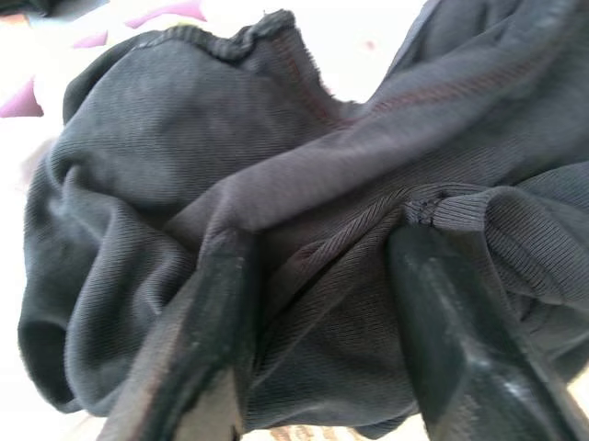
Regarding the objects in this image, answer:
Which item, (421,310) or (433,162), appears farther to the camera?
(433,162)

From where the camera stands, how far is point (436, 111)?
0.094m

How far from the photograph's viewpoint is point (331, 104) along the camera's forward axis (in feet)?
0.359

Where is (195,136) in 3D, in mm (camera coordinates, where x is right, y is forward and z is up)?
(-28, 103, 22)

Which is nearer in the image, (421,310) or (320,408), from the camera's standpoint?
(421,310)

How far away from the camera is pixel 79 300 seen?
0.310 feet

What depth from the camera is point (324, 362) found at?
3.65 inches

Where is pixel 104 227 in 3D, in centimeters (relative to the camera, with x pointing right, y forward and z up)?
(-5.2, 10.1, -0.3)

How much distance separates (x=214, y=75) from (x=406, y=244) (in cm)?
6.8

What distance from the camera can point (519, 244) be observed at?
0.304 ft

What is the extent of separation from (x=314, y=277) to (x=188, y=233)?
0.036 m

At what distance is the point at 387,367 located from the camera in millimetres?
97

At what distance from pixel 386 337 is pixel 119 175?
0.085 meters

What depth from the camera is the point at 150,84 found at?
0.102 metres

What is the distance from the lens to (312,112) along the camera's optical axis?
0.360ft

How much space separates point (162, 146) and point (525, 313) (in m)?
0.111

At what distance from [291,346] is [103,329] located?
0.157ft

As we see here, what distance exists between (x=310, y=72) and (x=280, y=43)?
0.011m

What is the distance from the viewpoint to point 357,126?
0.330 ft

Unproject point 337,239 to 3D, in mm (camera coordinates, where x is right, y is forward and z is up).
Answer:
(10, 89, -6)

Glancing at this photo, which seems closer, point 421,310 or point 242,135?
point 421,310
